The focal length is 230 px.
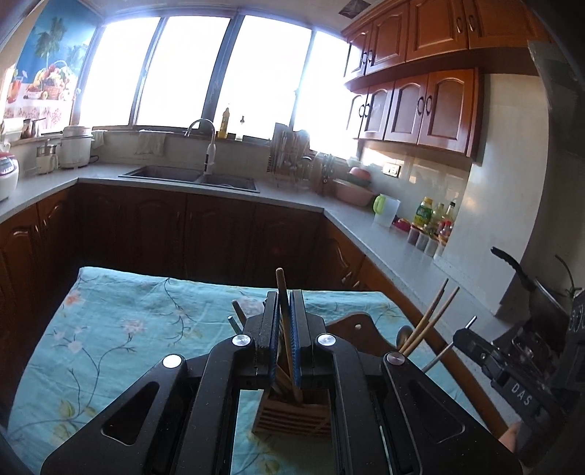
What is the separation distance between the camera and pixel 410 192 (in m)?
1.226

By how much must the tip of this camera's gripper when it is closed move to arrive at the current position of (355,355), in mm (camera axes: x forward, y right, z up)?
(-62, 26, -6)

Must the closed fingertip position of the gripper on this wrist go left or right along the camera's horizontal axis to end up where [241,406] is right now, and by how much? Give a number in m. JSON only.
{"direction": "left", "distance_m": 0.052}

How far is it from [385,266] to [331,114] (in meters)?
1.501

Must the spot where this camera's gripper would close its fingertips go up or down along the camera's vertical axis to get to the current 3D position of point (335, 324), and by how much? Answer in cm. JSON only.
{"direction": "down", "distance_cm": 4.6}

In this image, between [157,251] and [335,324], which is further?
[157,251]

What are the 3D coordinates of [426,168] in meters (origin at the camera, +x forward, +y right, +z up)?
(1.088, 0.858, 0.419)

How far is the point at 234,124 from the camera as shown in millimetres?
1452

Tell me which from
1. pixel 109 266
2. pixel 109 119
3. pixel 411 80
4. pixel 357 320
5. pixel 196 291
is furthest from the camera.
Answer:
pixel 109 119

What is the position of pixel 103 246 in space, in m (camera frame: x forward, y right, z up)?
(1.006, -1.029, -0.039)

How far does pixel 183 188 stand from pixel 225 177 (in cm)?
40.5

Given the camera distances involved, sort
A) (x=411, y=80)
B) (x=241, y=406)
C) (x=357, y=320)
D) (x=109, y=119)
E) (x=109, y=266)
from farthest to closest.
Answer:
(x=109, y=119)
(x=109, y=266)
(x=411, y=80)
(x=241, y=406)
(x=357, y=320)

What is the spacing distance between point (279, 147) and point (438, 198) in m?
0.999

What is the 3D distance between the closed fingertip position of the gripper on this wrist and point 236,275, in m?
1.161

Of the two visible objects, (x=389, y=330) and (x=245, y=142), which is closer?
(x=389, y=330)

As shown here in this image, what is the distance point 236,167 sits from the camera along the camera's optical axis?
1483 millimetres

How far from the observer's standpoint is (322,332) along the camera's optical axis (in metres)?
0.089

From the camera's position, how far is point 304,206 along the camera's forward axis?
3.764ft

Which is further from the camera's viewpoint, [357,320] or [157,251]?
[157,251]

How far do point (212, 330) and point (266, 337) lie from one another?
0.312 m

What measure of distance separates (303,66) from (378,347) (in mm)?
1965

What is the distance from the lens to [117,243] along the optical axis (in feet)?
3.352

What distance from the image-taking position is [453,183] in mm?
897

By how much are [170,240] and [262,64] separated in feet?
4.871

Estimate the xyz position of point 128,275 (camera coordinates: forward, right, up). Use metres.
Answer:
(0.399, -0.326, -0.077)

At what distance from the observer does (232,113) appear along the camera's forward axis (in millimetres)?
1425

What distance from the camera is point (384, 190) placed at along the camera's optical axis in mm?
1477
